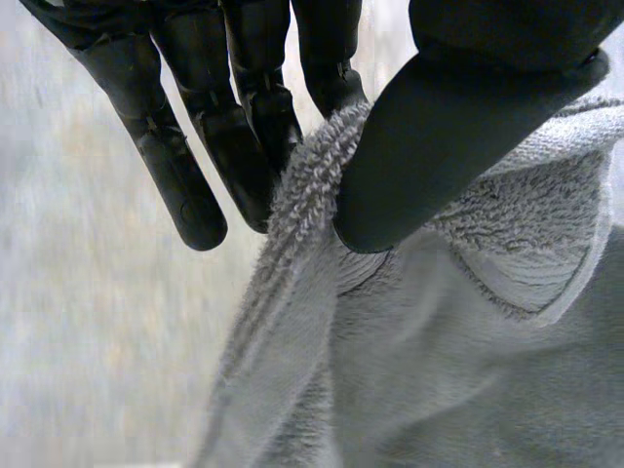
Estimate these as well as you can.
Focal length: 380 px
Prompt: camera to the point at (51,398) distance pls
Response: about 46.6 cm

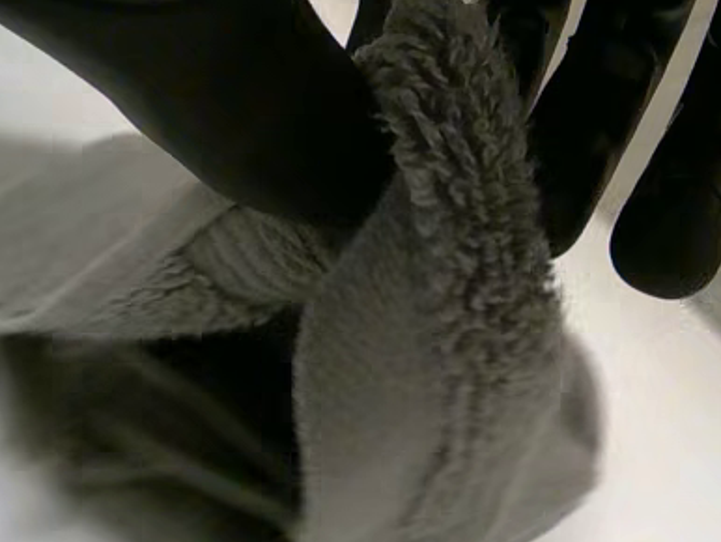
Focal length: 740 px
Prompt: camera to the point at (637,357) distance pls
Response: about 61.2 cm

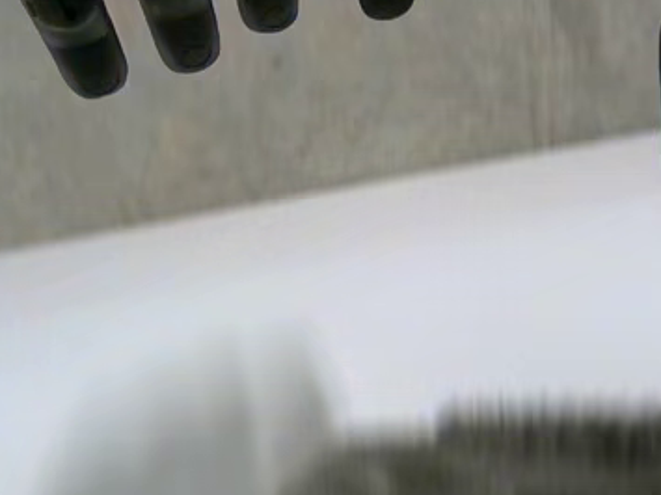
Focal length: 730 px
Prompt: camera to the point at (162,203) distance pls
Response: about 55.7 cm

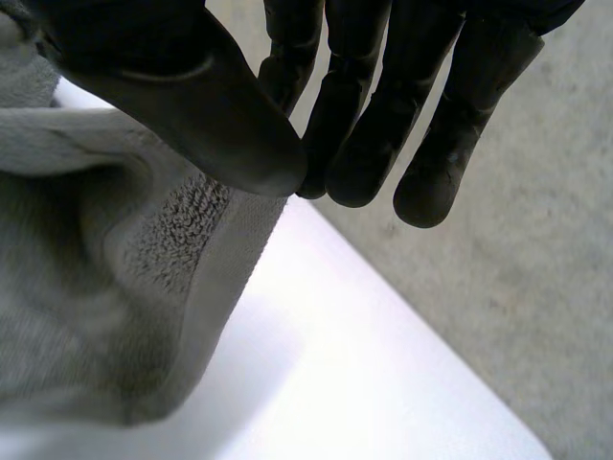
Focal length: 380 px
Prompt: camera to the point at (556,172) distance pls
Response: about 55.0 cm

